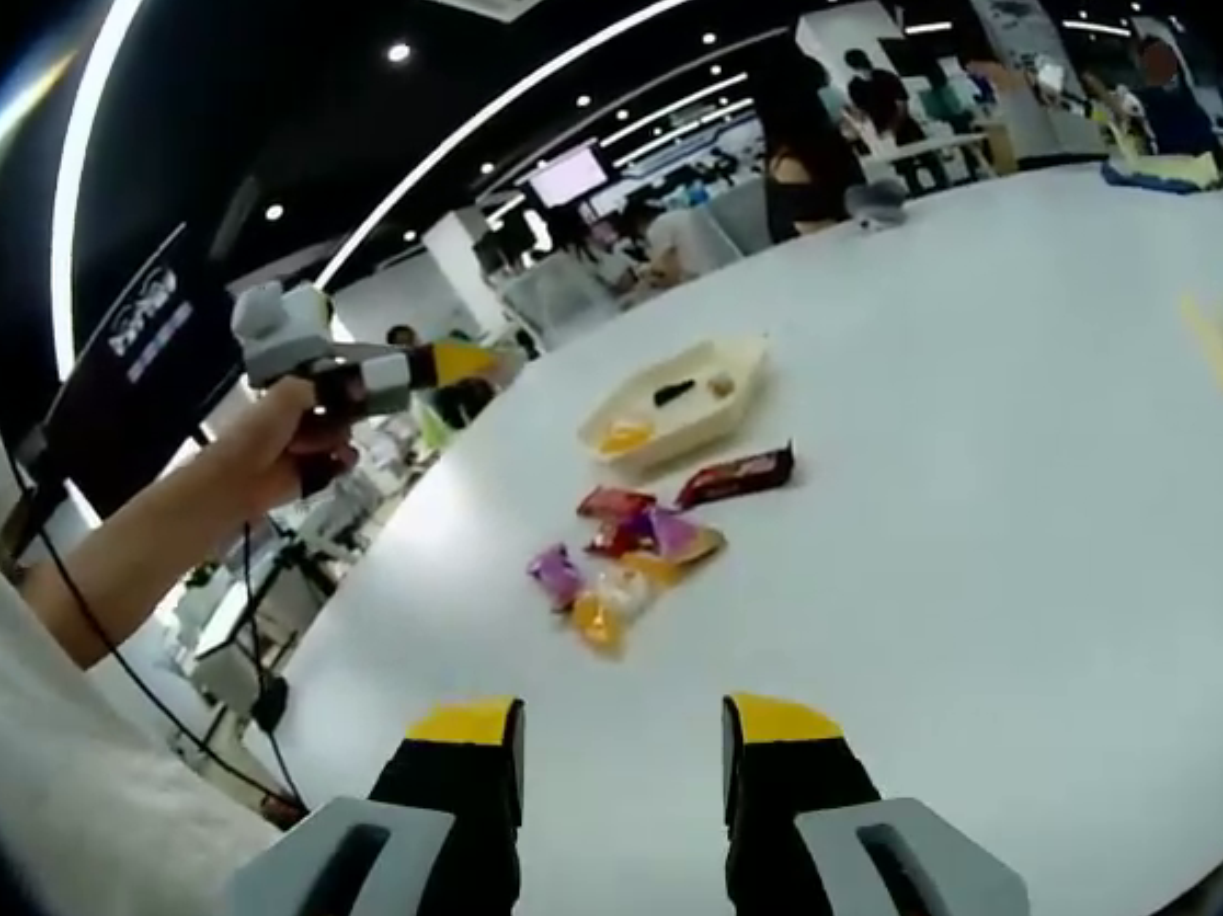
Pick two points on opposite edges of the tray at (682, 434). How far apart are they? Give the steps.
Real size ~ 19.2 cm
Edges: (588, 448), (763, 365)
Size in the image = sqrt((763 - 588)**2 + (448 - 365)**2) = 194 px
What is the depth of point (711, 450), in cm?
39.1
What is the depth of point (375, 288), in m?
4.560
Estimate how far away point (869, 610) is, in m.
0.196
